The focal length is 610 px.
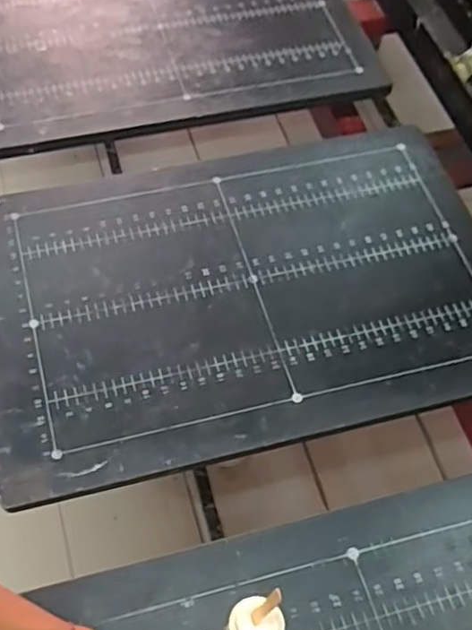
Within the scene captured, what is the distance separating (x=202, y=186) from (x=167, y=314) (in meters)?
0.186

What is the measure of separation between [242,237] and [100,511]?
33.27 inches

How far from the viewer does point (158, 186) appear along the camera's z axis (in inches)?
31.16

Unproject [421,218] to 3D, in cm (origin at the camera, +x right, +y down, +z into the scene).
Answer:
(21.8, -10.7, 76.7)

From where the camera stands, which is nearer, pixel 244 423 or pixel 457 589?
pixel 457 589

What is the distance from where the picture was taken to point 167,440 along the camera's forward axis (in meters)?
0.599

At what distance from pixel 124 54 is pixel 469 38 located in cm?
46.4

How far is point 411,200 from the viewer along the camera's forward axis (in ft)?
2.573

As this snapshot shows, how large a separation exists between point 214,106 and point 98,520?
2.973 ft

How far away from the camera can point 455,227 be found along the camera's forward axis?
767mm

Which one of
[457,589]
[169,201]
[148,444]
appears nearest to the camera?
[457,589]

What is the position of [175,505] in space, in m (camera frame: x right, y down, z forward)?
(-0.138, 0.430, 1.317)

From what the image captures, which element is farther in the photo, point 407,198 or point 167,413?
point 407,198

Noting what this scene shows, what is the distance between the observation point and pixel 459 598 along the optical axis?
52.2 cm

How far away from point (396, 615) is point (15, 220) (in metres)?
0.610

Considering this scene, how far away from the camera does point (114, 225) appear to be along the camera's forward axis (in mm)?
751

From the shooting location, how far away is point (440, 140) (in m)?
1.004

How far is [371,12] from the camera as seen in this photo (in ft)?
3.359

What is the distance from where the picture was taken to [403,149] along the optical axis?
0.824 meters

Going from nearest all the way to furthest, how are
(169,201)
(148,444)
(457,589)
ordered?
(457,589) → (148,444) → (169,201)

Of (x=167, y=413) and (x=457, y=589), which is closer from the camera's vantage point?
(x=457, y=589)

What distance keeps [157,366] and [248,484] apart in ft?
2.797

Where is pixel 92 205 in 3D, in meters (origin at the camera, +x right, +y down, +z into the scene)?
(-0.173, -0.123, 0.764)
